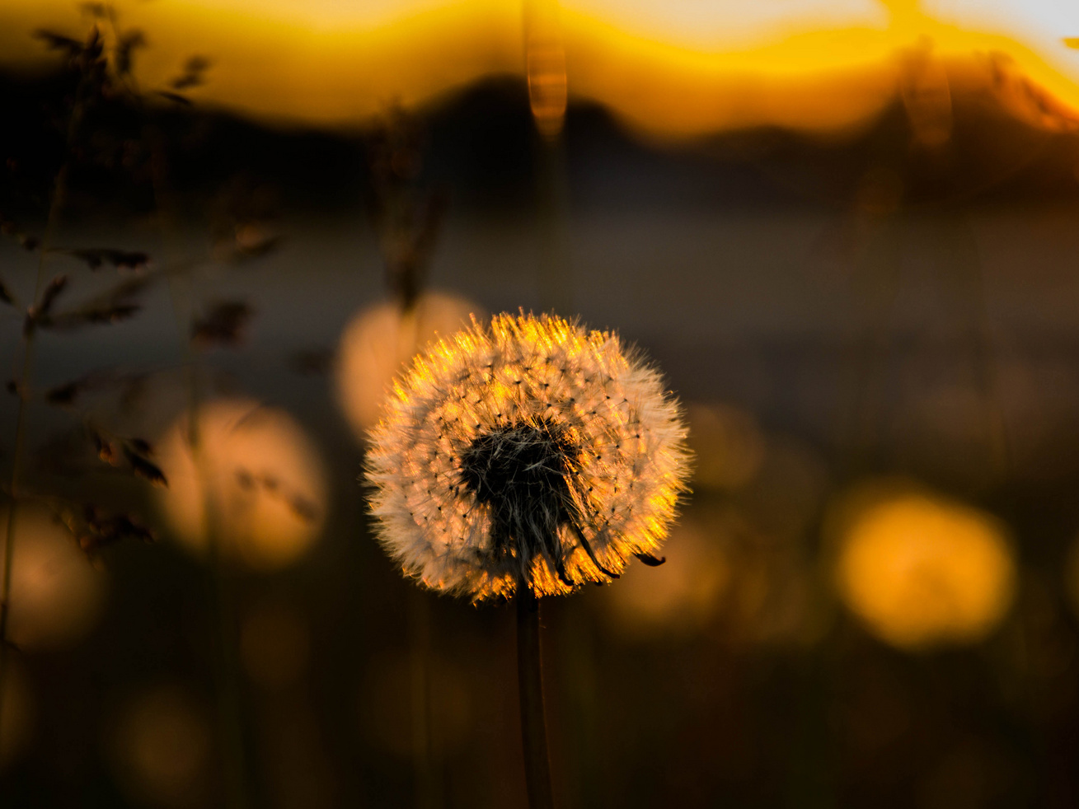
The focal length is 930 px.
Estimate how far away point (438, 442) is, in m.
0.130
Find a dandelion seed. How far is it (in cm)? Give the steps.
Position in the image: (527, 459)
Edge pixels: (369, 499), (682, 422)
Span in pixels = sqrt((682 - 369)^2 + (499 - 422)^2) = 322 px
Real span ≈ 4.5 cm
Distance from the camera = focal length * real span / span in pixels = 930 * 4.5 / 322 = 13.0 cm
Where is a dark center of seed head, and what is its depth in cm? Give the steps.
Position in the image: (524, 491)
Edge pixels: (514, 423), (528, 577)
Span in pixels = sqrt((528 - 514)^2 + (577 - 423)^2) = 155 px
Real span ≈ 2.1 cm
Distance from the camera = focal length * real span / span in pixels = 930 * 2.1 / 155 = 12.6 cm
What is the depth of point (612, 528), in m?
0.128
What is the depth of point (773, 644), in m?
0.212
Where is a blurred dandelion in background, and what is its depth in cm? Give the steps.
Position in the image: (921, 564)
Edge pixels: (831, 516), (1006, 611)
Span in pixels = sqrt((1006 - 831)^2 + (611 - 516)^2) = 199 px
Real span ≈ 4.3 cm
Distance from the camera = focal length * real span / span in pixels = 930 * 4.3 / 199 = 20.1 cm
